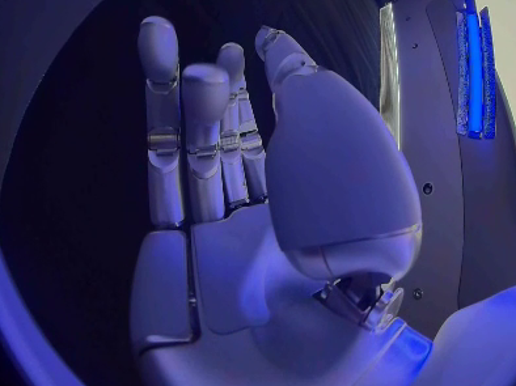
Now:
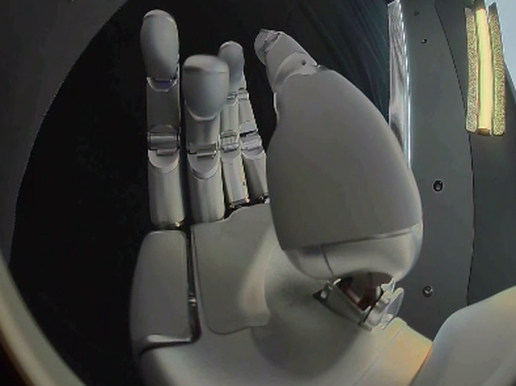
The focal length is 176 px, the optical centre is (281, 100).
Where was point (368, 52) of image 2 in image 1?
[359, 55]
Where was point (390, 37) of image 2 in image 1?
[382, 40]
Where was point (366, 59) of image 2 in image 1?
[356, 62]
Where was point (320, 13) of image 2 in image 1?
[311, 14]
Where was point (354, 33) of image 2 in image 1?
[345, 35]
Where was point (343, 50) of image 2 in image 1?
[334, 52]
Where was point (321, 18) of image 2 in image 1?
[312, 19]
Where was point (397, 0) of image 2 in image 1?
[389, 5]
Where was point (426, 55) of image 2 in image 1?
[416, 59]
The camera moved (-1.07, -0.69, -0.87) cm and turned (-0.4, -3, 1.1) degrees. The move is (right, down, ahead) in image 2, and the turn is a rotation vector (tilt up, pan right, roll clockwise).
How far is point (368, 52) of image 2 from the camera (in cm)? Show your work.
Same point in image 1: (359, 55)
Lens distortion: too large to triangulate
Estimated depth ≈ 152.5 cm
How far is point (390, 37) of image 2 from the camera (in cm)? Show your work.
Same point in image 1: (382, 40)
Lens distortion: too large to triangulate
Estimated depth ≈ 227.2 cm
